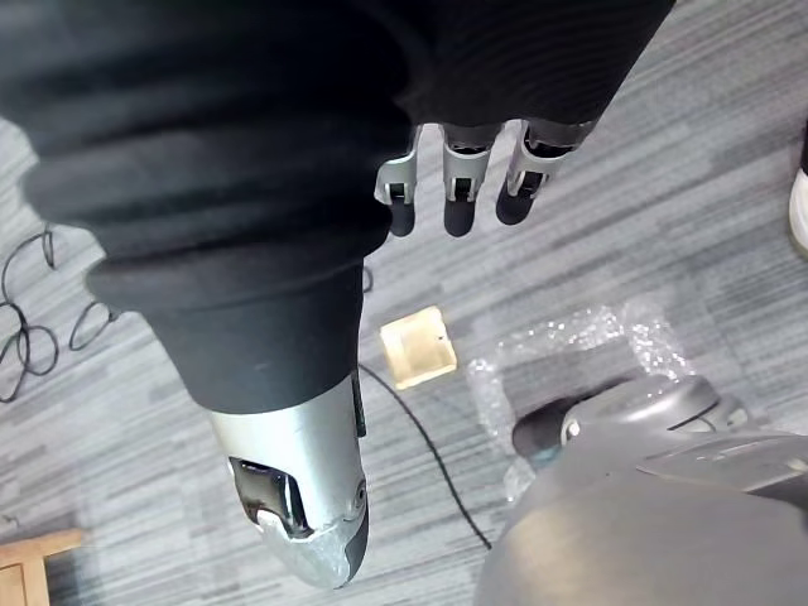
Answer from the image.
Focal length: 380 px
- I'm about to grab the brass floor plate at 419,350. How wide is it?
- Approx. 10.9 cm
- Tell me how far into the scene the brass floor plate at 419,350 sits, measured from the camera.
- Approx. 64.3 cm
